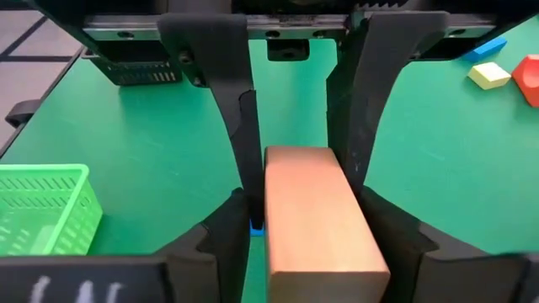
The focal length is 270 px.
<question>The distance from the gripper fingertips to the block seen at (326, 263) is what? No need to be exact.</question>
<answer>5 cm</answer>
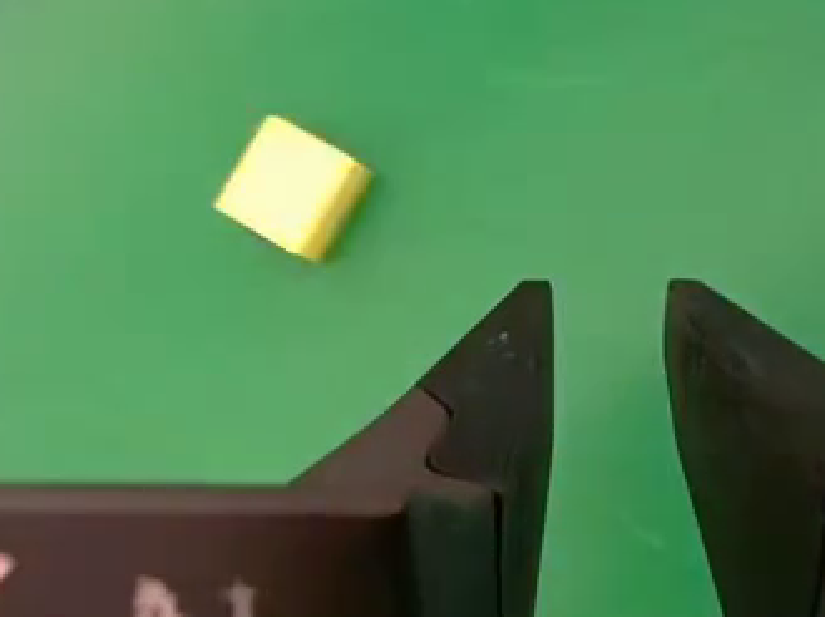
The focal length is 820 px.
<question>The distance from the gripper fingertips to the yellow block is what? No need to be exact.</question>
<answer>13 cm</answer>
